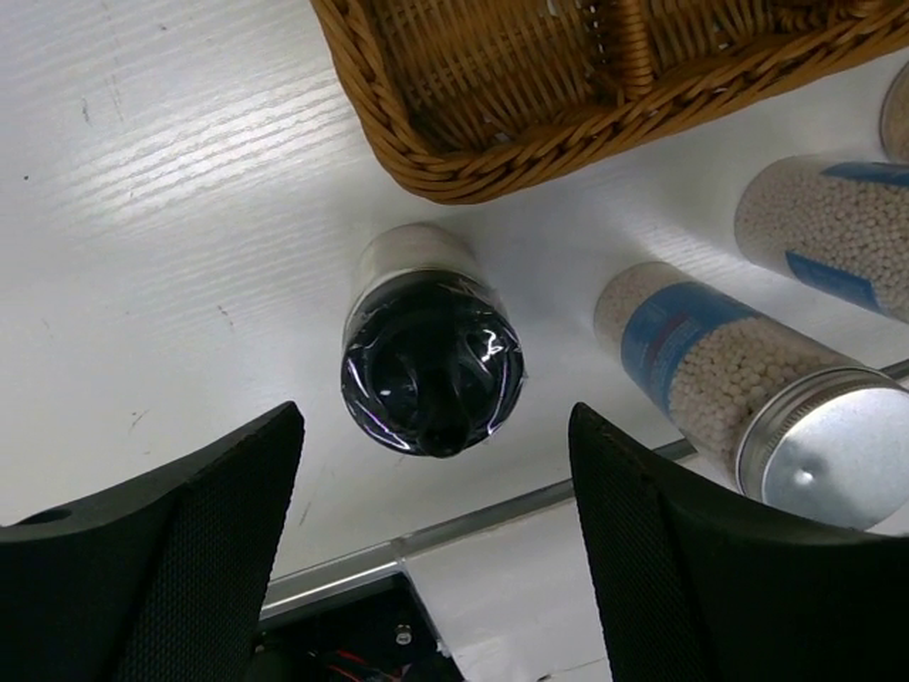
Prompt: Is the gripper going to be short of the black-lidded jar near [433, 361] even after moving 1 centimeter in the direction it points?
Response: Yep.

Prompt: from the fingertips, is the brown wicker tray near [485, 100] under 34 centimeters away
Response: Yep.

